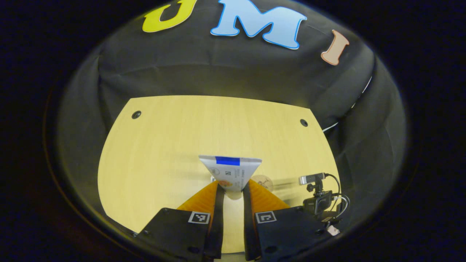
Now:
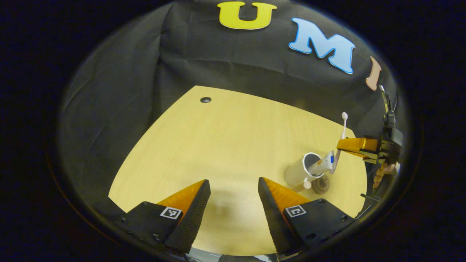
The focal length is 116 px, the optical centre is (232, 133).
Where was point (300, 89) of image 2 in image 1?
[231, 77]
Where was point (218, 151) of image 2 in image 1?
[145, 166]
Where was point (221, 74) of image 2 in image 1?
[150, 81]
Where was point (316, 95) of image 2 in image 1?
[253, 79]
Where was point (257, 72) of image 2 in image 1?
[181, 70]
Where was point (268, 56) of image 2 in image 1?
[189, 51]
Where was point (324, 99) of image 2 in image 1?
[265, 82]
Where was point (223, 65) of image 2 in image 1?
[150, 72]
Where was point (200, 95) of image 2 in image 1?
[132, 110]
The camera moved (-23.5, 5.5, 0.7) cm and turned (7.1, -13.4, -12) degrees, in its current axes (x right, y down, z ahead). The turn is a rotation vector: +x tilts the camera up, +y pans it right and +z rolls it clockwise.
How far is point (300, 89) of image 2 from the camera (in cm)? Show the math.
In image 1: (231, 77)
Lens distortion: too large to triangulate
Estimated depth ≈ 61.8 cm
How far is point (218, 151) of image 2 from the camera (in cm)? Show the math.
In image 1: (145, 166)
Lens distortion: too large to triangulate
Estimated depth ≈ 39.4 cm
